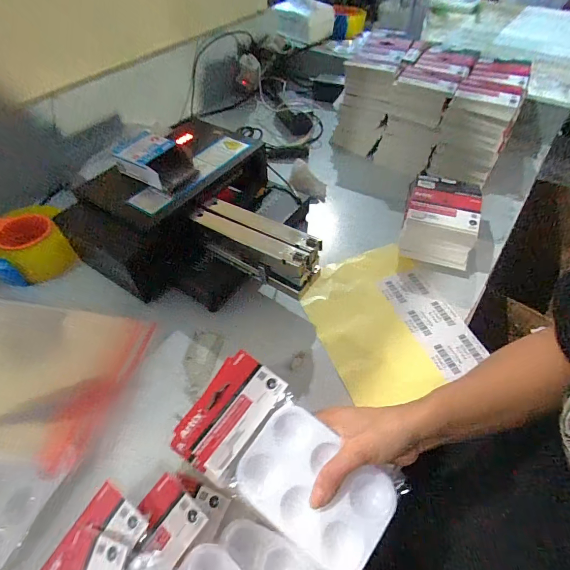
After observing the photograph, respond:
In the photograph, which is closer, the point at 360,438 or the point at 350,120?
the point at 360,438

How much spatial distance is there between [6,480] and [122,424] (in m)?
0.12

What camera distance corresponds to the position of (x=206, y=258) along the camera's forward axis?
0.50 meters

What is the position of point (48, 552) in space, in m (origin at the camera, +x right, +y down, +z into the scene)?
(-0.224, 0.254, 0.328)

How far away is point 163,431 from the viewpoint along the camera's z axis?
399 millimetres

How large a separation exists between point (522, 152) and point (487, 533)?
2.401ft

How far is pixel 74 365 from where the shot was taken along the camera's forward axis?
18.10 inches

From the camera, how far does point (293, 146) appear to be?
0.76m

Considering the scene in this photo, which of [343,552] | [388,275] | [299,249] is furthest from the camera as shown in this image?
[388,275]

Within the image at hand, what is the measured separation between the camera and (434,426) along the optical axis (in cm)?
29.4

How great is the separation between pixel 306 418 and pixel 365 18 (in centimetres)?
113.8

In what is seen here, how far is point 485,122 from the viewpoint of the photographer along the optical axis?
574 millimetres

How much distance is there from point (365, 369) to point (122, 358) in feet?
1.07

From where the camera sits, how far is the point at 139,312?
1.640 ft

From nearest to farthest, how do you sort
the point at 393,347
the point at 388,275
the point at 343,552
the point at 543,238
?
the point at 343,552 < the point at 393,347 < the point at 388,275 < the point at 543,238

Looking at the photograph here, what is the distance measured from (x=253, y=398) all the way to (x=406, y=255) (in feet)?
1.12

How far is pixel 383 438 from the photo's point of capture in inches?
11.33

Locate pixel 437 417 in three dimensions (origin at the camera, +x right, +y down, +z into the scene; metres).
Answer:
(0.131, 0.114, 0.296)

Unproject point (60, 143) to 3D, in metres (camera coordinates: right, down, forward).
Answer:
(-0.438, -0.275, 0.672)

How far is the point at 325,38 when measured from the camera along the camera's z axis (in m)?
0.98

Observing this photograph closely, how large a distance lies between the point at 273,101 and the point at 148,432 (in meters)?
0.81
